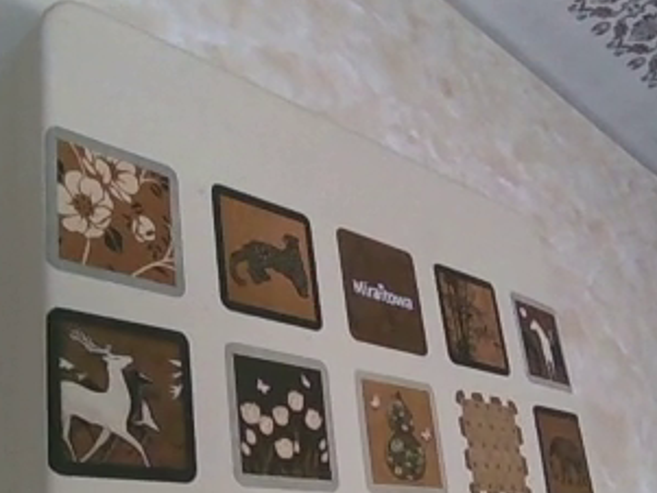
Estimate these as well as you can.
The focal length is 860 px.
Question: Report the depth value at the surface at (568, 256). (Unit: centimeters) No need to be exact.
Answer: approx. 62 centimeters

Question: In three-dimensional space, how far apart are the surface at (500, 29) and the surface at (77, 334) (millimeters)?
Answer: approx. 588 millimeters

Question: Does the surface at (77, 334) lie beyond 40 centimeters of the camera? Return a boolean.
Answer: false

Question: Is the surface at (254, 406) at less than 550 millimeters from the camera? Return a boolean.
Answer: true

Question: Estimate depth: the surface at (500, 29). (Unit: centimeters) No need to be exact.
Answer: approx. 72 centimeters

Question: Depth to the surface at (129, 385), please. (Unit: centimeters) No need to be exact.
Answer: approx. 20 centimeters

